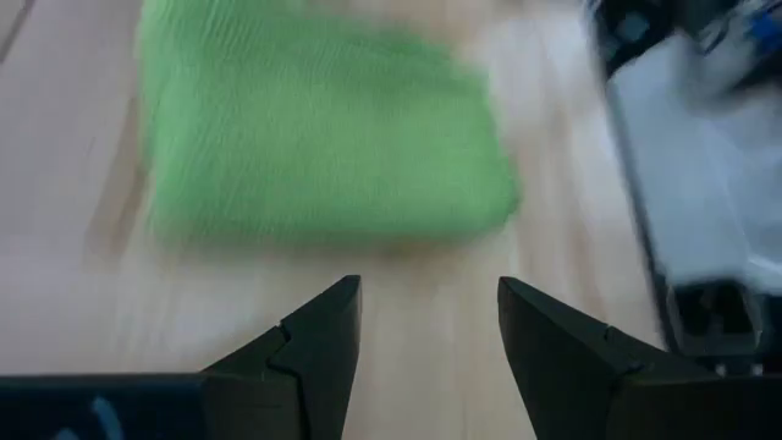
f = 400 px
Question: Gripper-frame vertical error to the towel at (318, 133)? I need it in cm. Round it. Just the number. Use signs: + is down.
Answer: -3

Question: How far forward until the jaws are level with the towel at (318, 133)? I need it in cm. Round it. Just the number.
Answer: 8

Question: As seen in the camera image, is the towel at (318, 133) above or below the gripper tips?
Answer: Above

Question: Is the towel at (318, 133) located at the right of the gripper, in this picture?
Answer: No

